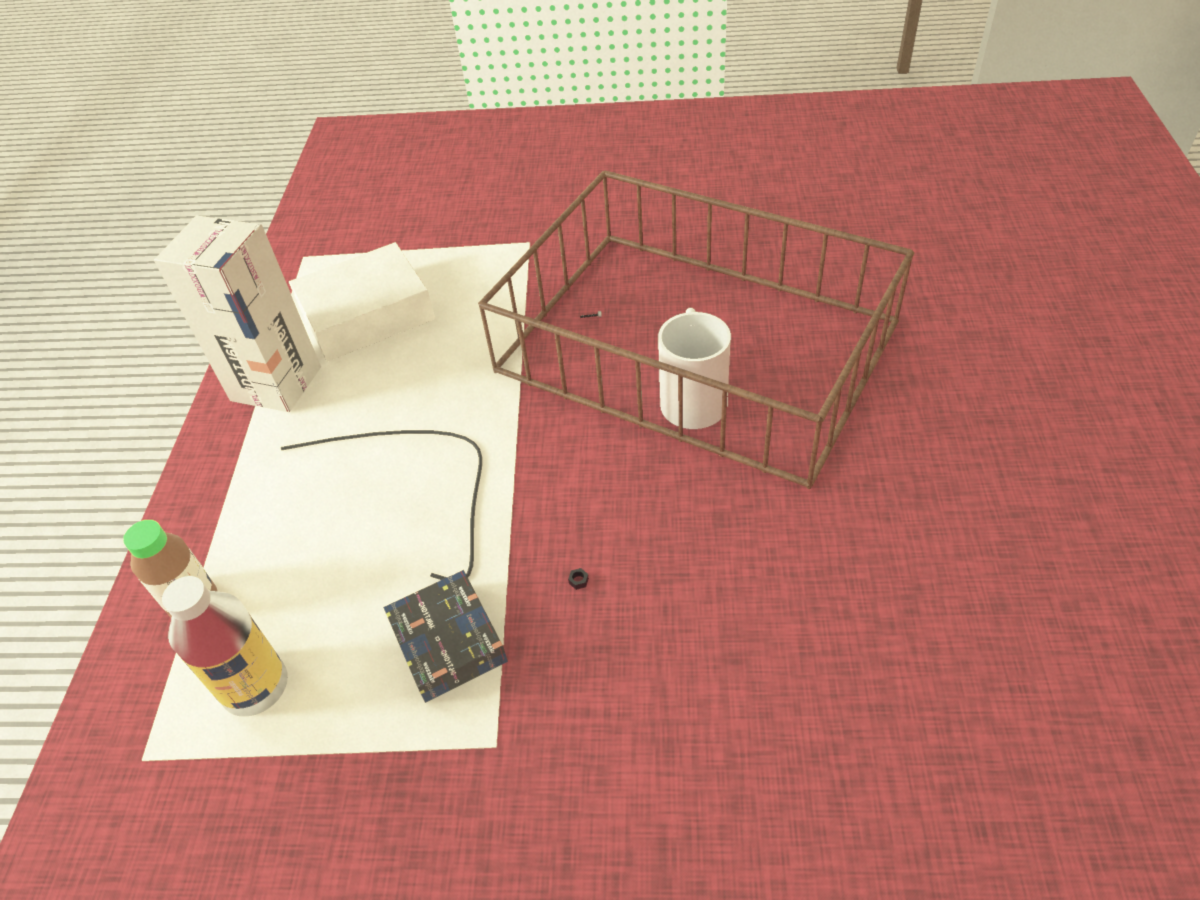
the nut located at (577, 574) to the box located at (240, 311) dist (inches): 16.1
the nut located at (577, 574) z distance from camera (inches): 32.6
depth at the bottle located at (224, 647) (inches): 27.2
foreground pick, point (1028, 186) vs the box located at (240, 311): box located at (240, 311)
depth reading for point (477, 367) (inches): 40.0
